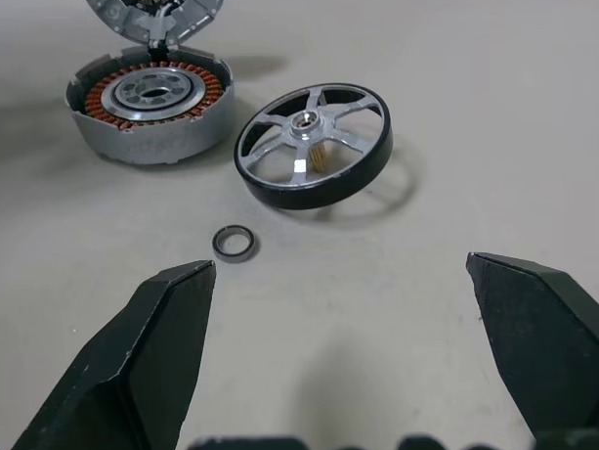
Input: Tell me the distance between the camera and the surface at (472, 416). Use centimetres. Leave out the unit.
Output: 13
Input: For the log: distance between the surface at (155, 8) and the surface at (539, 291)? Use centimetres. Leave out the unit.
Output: 26
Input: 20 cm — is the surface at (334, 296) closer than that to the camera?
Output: Yep.
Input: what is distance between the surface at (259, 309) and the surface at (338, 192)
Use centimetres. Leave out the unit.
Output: 6
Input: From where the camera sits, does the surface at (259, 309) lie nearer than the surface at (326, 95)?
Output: Yep.
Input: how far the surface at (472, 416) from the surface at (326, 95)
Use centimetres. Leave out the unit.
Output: 16
